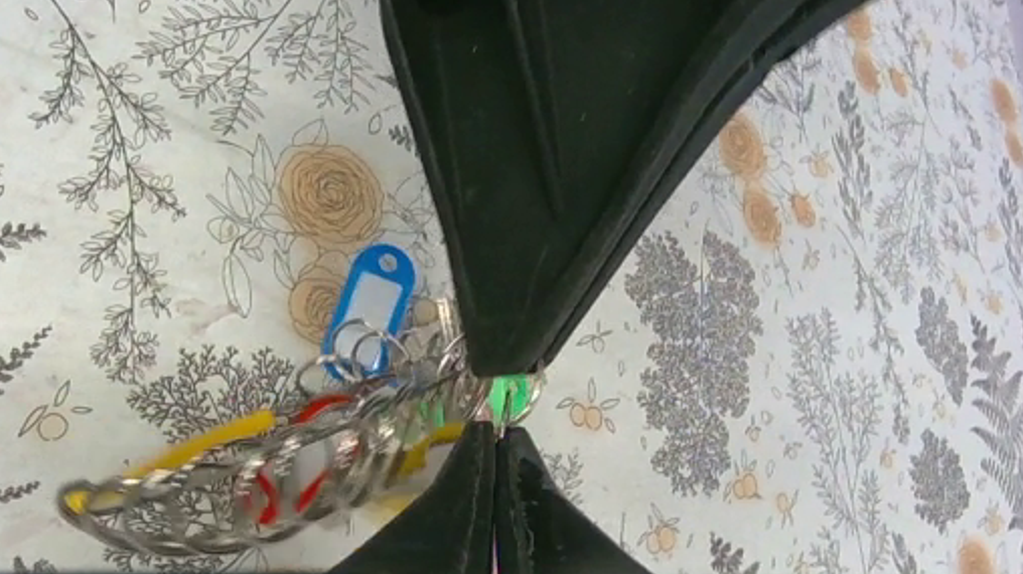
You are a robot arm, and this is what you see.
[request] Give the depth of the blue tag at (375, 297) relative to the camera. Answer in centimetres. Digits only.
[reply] 27.2
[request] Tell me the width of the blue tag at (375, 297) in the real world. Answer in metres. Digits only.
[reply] 0.023
